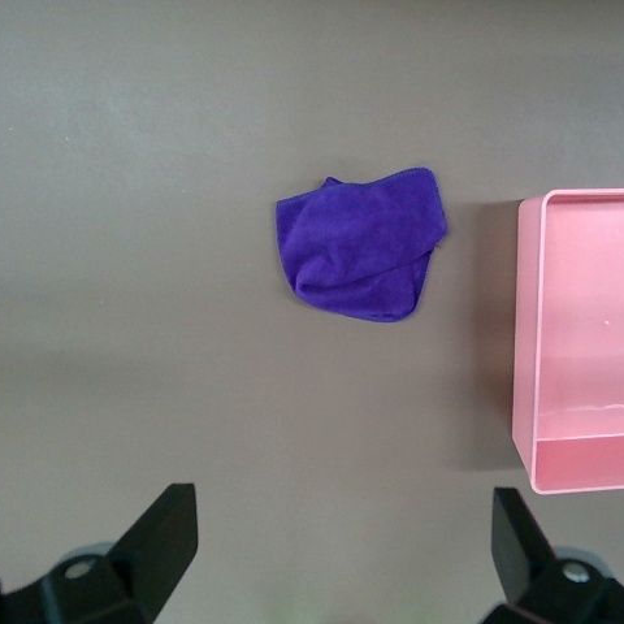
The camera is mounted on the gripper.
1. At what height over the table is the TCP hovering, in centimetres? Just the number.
42.7
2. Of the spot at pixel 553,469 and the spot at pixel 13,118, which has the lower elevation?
spot at pixel 13,118
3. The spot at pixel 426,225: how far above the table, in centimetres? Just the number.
1.5
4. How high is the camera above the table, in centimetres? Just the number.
57.4
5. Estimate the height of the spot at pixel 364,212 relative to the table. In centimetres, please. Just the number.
2.2
